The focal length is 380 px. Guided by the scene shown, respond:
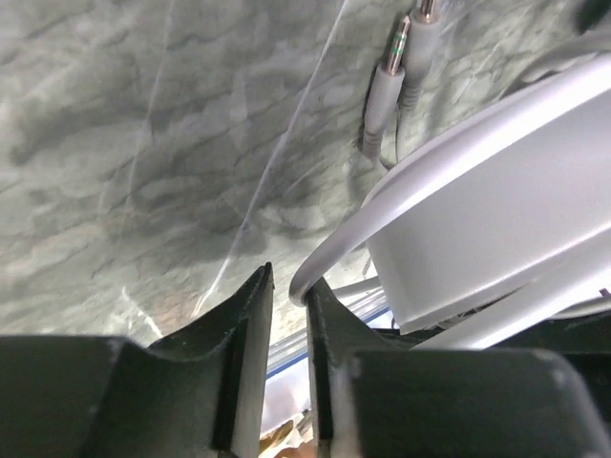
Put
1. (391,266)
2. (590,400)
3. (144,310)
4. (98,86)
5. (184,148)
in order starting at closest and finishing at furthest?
(590,400) → (98,86) → (184,148) → (391,266) → (144,310)

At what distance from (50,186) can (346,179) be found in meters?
0.10

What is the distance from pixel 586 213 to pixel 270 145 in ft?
0.27

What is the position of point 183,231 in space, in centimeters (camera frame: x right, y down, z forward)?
(-3.9, 0.0, 12.0)

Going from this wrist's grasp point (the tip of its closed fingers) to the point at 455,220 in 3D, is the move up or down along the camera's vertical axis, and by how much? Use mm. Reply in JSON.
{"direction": "up", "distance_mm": 21}

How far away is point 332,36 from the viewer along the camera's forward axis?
9.2 centimetres

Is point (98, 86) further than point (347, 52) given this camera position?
No

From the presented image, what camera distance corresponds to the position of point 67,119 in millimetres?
74

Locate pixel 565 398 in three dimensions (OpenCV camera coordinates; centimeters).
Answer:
(2.1, 1.4, 3.0)

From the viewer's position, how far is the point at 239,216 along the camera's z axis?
0.426 feet

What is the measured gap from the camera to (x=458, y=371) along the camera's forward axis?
3.1 cm

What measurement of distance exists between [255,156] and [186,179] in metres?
0.02

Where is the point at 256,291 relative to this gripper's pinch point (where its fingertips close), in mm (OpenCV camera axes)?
(-8, 0, -37)

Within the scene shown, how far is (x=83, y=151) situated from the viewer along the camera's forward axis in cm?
8.1

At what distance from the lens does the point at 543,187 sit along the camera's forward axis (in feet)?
0.30

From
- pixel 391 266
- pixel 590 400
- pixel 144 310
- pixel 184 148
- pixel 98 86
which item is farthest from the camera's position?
pixel 144 310

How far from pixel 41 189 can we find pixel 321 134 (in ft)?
0.25

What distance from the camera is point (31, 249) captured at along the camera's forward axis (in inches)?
3.71

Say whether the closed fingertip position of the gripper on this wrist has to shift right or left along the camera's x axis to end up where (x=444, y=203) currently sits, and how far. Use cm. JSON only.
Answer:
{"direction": "right", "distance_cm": 4.5}

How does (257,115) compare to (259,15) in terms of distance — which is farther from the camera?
(257,115)

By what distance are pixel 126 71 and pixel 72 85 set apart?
0.033ft

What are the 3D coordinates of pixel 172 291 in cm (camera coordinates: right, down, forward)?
(-5.1, 2.3, 14.5)

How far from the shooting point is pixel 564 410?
29 millimetres

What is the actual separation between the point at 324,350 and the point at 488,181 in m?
0.06

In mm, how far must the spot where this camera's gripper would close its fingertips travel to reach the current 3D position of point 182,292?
43

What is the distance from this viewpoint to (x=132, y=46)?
70mm

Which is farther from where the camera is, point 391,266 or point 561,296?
point 391,266
